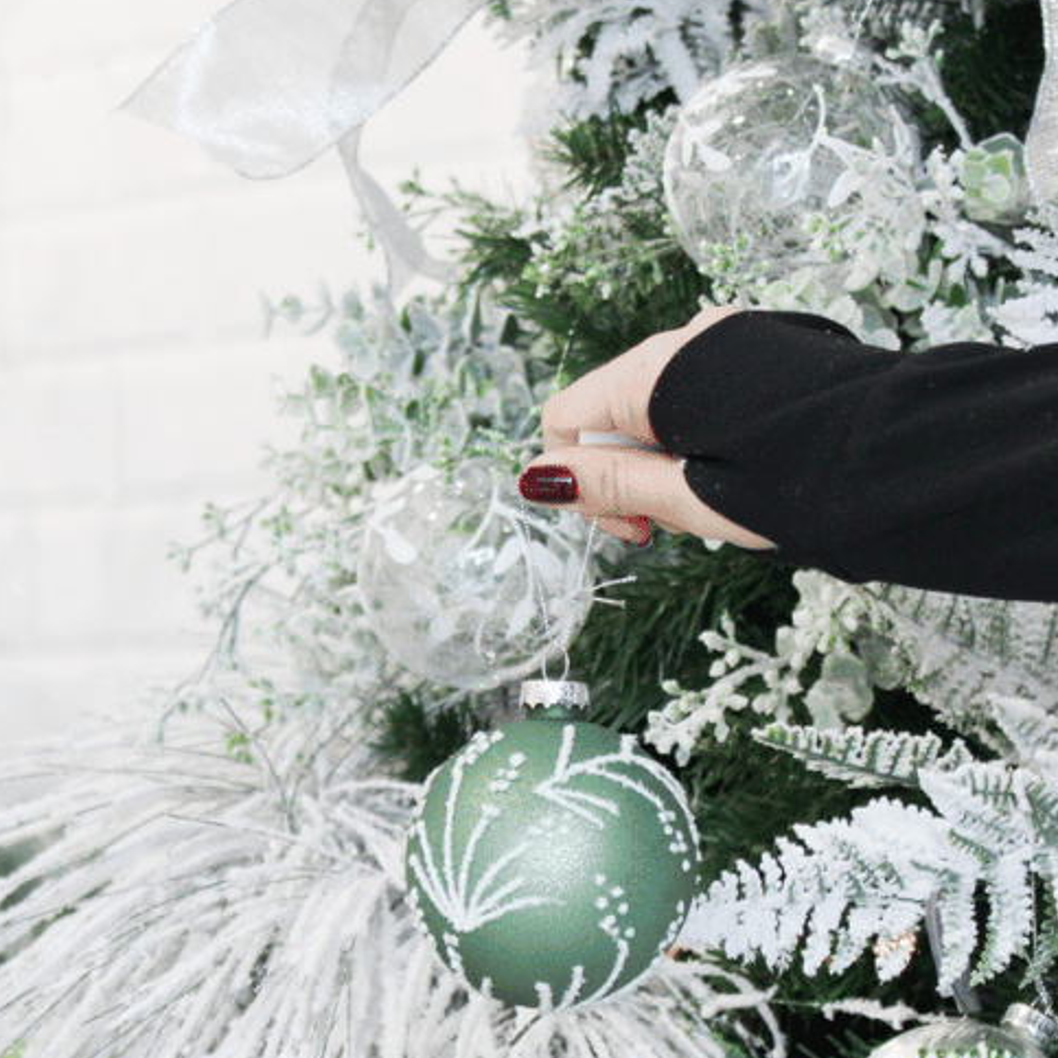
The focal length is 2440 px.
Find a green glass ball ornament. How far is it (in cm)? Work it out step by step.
Pixel: (550, 857)
Endpoints: (537, 1006), (568, 682)
Size in the image = √((568 − 537)² + (1006 − 682)²) = 325 px
Real size ≈ 8.9 cm
Distance = focal length × real size / size in the image = 2440 × 8.9 / 325 = 66.8 cm
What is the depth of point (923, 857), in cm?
66.2
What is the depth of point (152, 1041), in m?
0.754
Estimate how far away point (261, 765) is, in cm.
84.3
